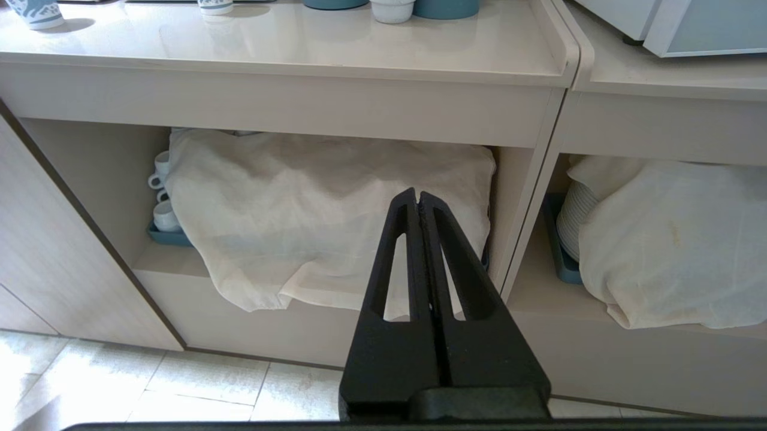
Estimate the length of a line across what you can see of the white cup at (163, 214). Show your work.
True size ≈ 7.3 cm
Endpoints: (159, 202), (170, 232)
Size in pixels = √((170 - 159)² + (232 - 202)²) = 32 px
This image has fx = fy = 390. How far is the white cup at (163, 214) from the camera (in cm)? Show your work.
Distance = focal length · true size / size in pixels = 390 · 7.3 / 32 = 89.0 cm
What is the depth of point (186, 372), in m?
1.12
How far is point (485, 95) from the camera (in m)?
0.48
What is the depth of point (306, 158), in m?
0.81
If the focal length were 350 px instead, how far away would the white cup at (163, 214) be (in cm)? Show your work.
Distance = focal length · true size / size in pixels = 350 · 7.3 / 32 = 79.8 cm
